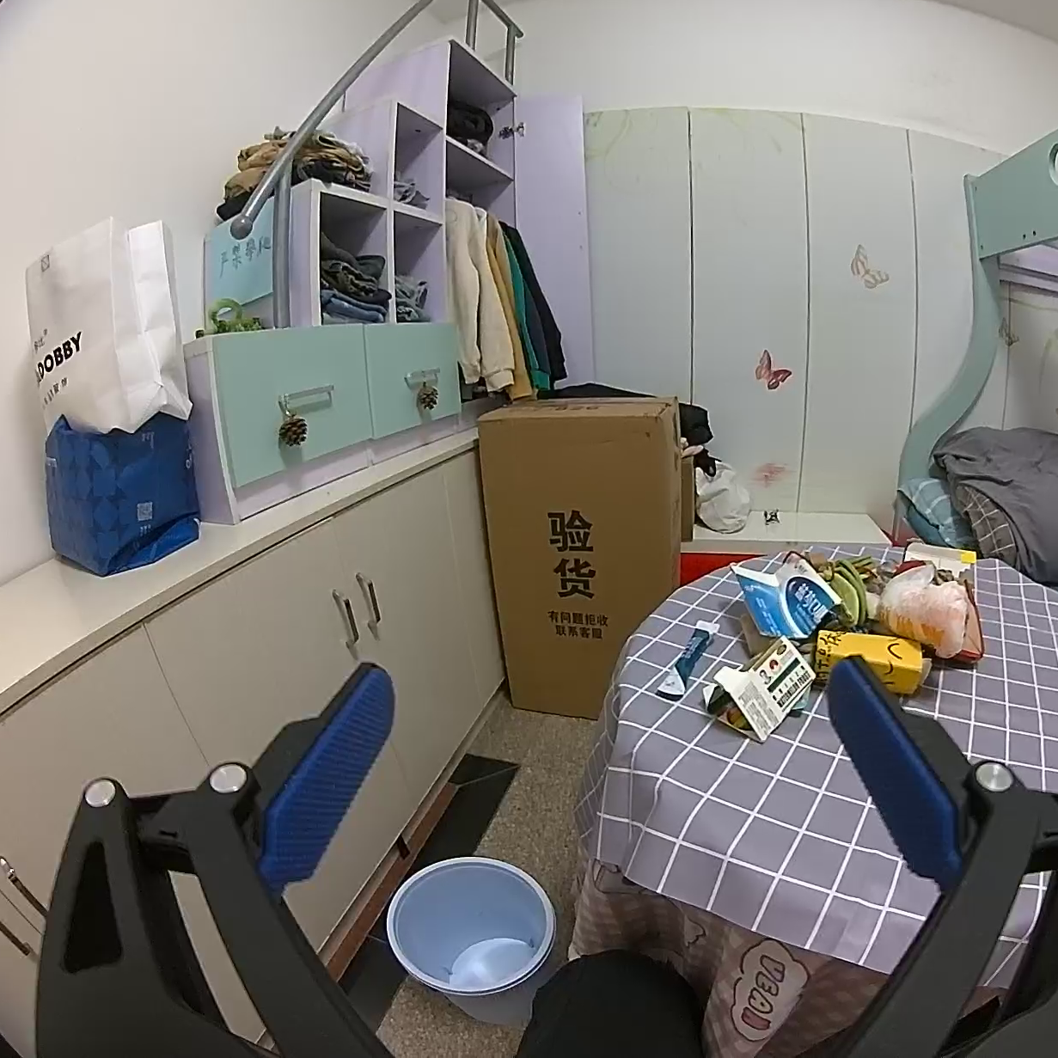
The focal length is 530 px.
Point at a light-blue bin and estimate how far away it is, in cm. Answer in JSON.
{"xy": [473, 924], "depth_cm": 69.5}
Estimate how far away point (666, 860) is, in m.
0.271
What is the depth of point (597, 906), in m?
0.373
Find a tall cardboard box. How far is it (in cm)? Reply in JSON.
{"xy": [577, 478], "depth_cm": 118.4}
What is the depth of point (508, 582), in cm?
131.3
